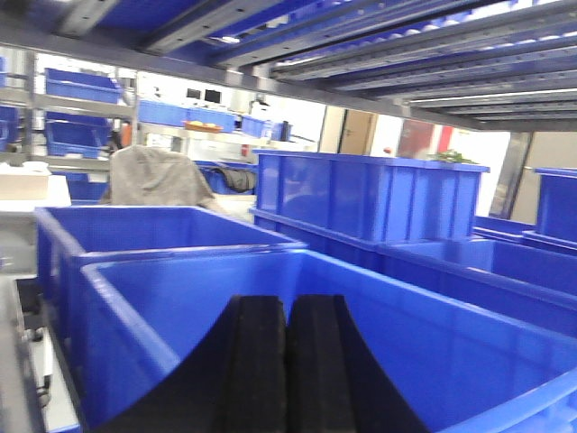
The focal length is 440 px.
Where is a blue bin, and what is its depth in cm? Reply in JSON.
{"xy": [371, 198], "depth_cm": 79.0}
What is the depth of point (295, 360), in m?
0.09
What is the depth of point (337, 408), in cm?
7.8
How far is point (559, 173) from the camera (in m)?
0.98
